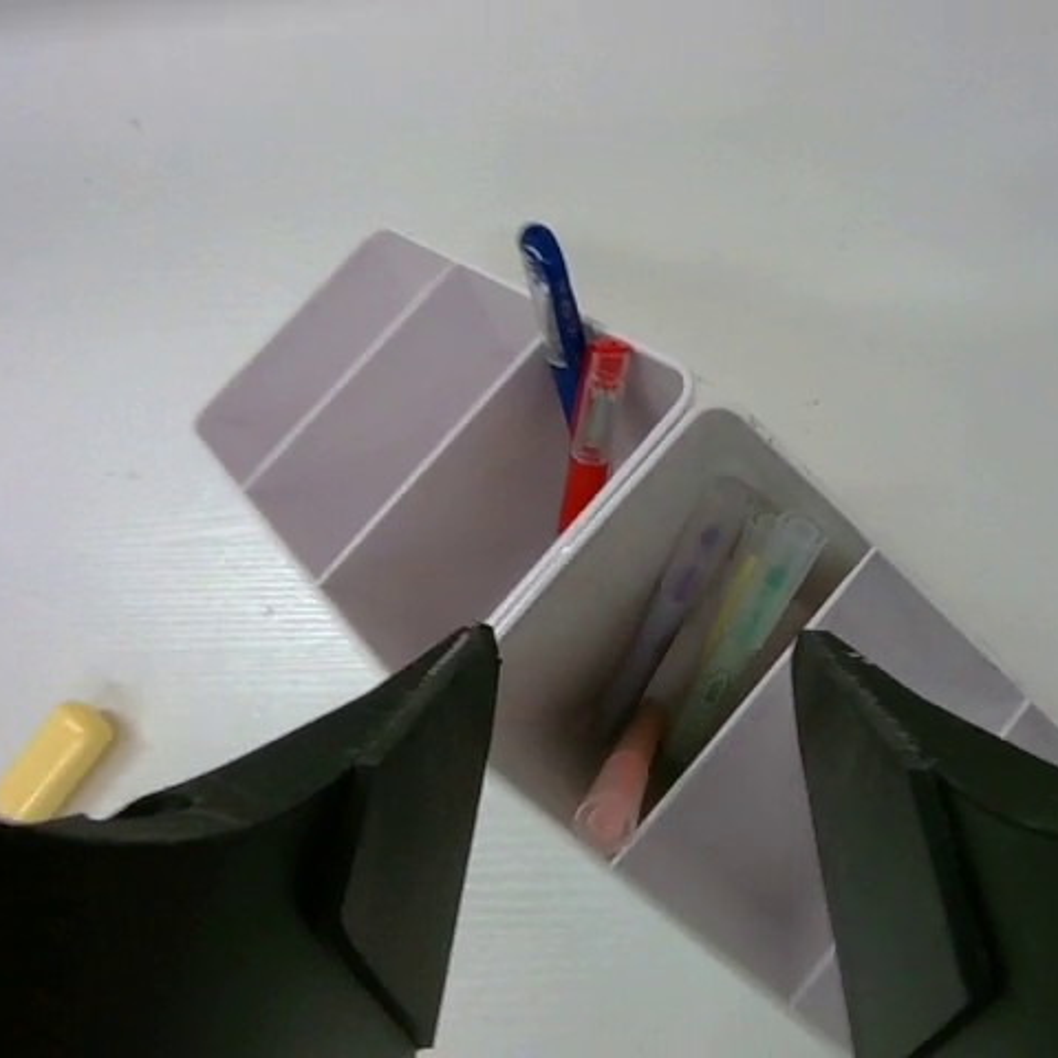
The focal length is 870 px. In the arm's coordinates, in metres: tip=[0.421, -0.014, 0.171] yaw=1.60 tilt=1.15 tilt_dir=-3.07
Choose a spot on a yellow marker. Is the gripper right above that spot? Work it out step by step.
Yellow marker: pixel (62, 750)
Spot straight below the gripper: (681, 703)
Gap right in the picture ≈ -0.227 m
Gap up in the picture ≈ -0.010 m
Picture right, in the arm's axes = (cos(yaw), sin(yaw)) = (cos(1.60), sin(1.60)) = (-0.029, 1.000)
Picture up, in the arm's axes = (-sin(yaw), cos(yaw)) = (-1.000, -0.029)
Move = gap right × picture right + gap up × picture up = -0.227 × (-0.029, 1.000) + (-0.010) × (-1.000, -0.029) = (0.017, -0.227) m
Target = tip + move = (0.421, -0.014) + (0.017, -0.227) = (0.438, -0.241) m
Distance to move = √(0.017² + (-0.227)²) = 0.228 m
Lined up (within 0.02 m)? 0.228 ≥ 0.02, so no
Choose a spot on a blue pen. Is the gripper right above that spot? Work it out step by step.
Blue pen: pixel (543, 258)
Spot straight below the gripper: (681, 703)
Gap right in the picture ≈ -0.024 m
Gap up in the picture ≈ 0.091 m
Picture right, in the arm's axes = (cos(yaw), sin(yaw)) = (cos(1.60), sin(1.60)) = (-0.029, 1.000)
Picture up, in the arm's axes = (-sin(yaw), cos(yaw)) = (-1.000, -0.029)
Move = gap right × picture right + gap up × picture up = -0.024 × (-0.029, 1.000) + 0.091 × (-1.000, -0.029) = (-0.090, -0.027) m
Target = tip + move = (0.421, -0.014) + (-0.090, -0.027) = (0.331, -0.041) m
Distance to move = √((-0.090)² + (-0.027)²) = 0.094 m
Lined up (within 0.02 m)? 0.094 ≥ 0.02, so no
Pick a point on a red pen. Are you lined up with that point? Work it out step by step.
Red pen: pixel (607, 358)
Spot straight below the gripper: (681, 703)
Gap right in the picture ≈ -0.012 m
Gap up in the picture ≈ 0.073 m
Picture right, in the arm's axes = (cos(yaw), sin(yaw)) = (cos(1.60), sin(1.60)) = (-0.029, 1.000)
Picture up, in the arm's axes = (-sin(yaw), cos(yaw)) = (-1.000, -0.029)
Move = gap right × picture right + gap up × picture up = -0.012 × (-0.029, 1.000) + 0.073 × (-1.000, -0.029) = (-0.073, -0.014) m
Target = tip + move = (0.421, -0.014) + (-0.073, -0.014) = (0.348, -0.028) m
Distance to move = √((-0.073)² + (-0.014)²) = 0.074 m
Lined up (within 0.02 m)? 0.074 ≥ 0.02, so no
